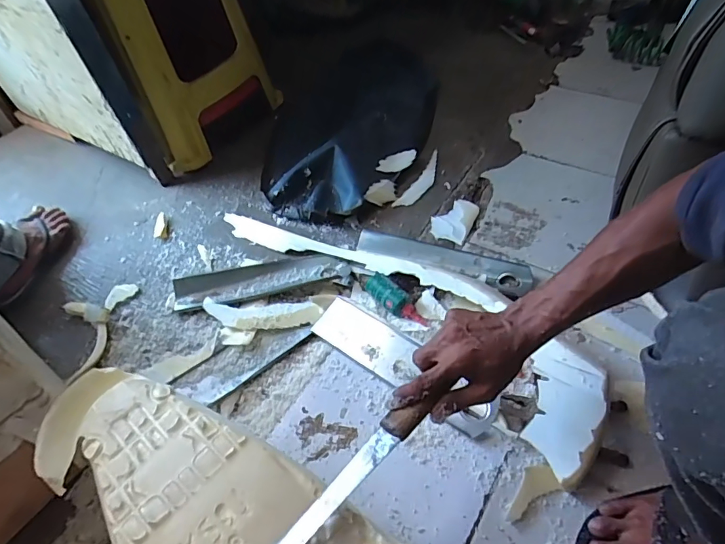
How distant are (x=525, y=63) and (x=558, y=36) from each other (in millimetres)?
181

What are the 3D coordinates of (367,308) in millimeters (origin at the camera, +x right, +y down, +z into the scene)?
(8, 60, 762)

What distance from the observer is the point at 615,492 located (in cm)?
56.4

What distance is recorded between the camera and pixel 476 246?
0.841 meters

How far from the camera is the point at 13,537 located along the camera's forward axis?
0.607 meters

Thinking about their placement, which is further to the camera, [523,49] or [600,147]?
[523,49]

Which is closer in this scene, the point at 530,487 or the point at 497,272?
the point at 530,487

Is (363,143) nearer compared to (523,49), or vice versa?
(363,143)

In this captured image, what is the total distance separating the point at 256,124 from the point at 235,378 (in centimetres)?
71.0

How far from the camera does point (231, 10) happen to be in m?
0.956

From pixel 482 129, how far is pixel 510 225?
1.101 feet

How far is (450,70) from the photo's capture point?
1217 millimetres

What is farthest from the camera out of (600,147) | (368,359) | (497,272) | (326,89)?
(326,89)

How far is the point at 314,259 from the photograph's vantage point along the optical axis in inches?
33.44

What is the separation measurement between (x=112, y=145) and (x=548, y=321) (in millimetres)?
970

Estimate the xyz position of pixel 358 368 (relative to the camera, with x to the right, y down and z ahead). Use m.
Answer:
(-0.005, 0.146, 0.703)

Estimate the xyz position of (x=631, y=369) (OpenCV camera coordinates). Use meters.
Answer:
(0.382, 0.138, 0.660)

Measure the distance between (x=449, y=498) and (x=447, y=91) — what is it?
96.1 centimetres

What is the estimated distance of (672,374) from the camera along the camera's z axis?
25.7cm

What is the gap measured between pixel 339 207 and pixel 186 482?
1.998 feet

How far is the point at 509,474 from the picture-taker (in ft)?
1.927

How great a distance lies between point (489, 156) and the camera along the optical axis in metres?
1.010

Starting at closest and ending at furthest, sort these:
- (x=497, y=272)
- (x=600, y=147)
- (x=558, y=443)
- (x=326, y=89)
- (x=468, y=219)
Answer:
(x=558, y=443)
(x=497, y=272)
(x=468, y=219)
(x=600, y=147)
(x=326, y=89)
